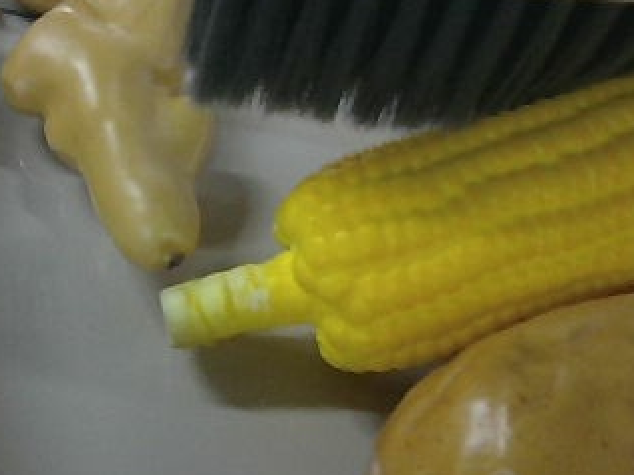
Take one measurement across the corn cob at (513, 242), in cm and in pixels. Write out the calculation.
Actual size ≈ 3.9 cm
Edge pixels: (477, 121), (535, 313)
Apparent size = √((535 − 477)² + (313 − 121)²) = 201 px
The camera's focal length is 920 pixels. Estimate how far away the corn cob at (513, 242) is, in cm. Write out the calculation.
Distance from the camera = focal length × actual size ÷ apparent size = 920 × 3.9 ÷ 201 = 17.9 cm
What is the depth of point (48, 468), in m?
0.204
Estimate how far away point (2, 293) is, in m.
0.228
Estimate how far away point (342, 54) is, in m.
0.169
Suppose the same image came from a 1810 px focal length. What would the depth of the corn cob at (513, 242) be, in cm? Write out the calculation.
Distance from the camera = focal length × actual size ÷ apparent size = 1810 × 3.9 ÷ 201 = 35.1 cm
